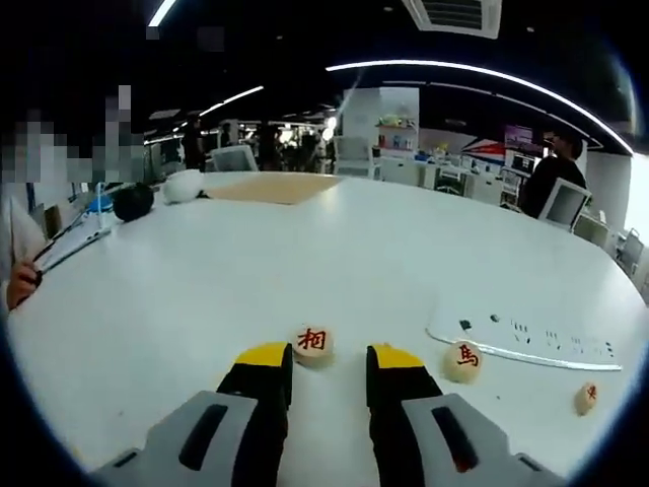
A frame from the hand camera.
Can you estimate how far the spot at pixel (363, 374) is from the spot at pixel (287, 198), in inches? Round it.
About 17 in.

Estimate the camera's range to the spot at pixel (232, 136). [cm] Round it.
Its depth is about 425 cm.

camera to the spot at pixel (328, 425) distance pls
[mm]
About 83 mm.

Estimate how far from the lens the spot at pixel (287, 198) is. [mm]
Depth: 482 mm.

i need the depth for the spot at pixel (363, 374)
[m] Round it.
The camera is 0.11 m from the spot at pixel (363, 374).

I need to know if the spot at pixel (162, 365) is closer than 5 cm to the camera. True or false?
false

